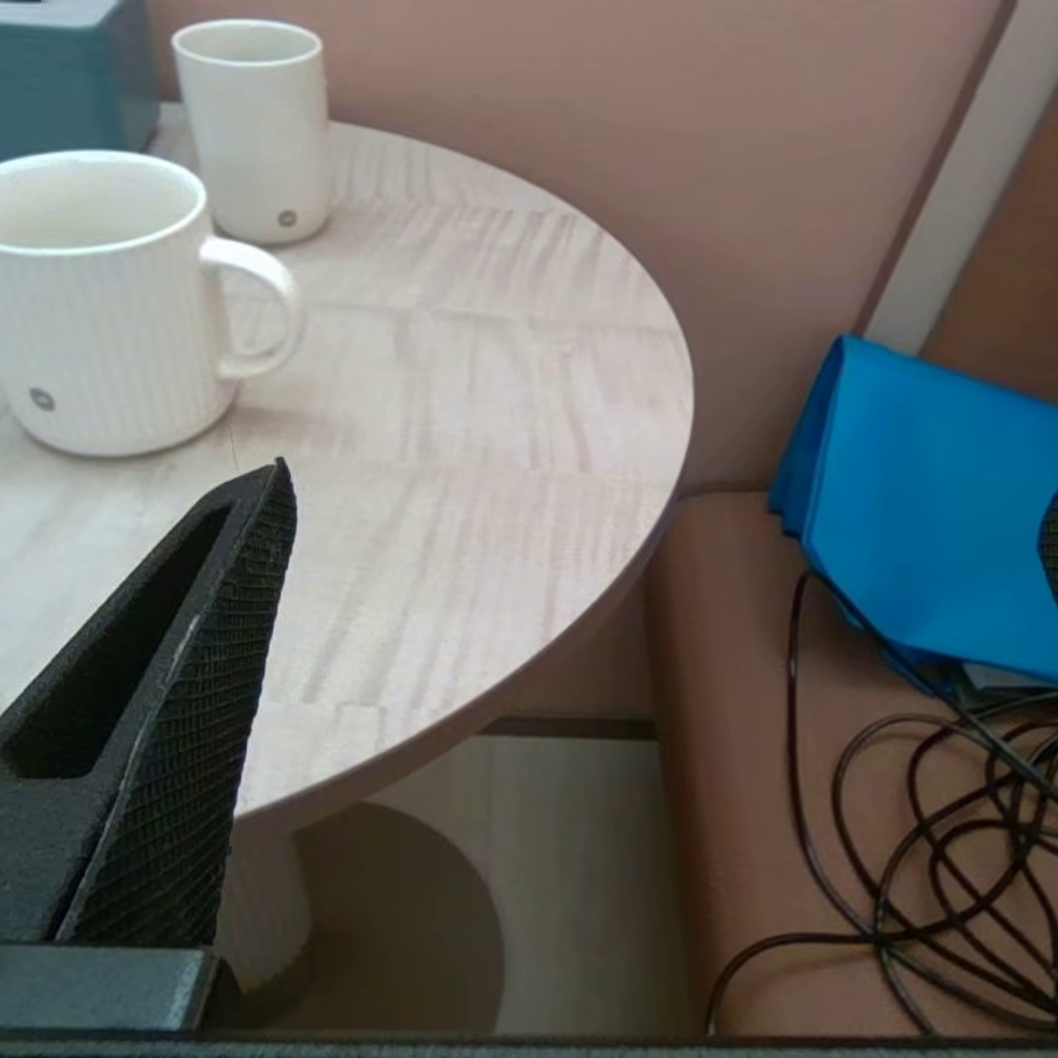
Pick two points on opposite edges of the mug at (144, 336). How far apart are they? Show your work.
Physical size ≈ 12.2 cm
Edge pixels: (87, 151), (178, 444)
Size in the image = √((178 − 87)² + (444 − 151)²) = 307 px
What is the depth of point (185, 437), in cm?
39.4
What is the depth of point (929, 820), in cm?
61.5
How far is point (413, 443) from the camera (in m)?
0.41
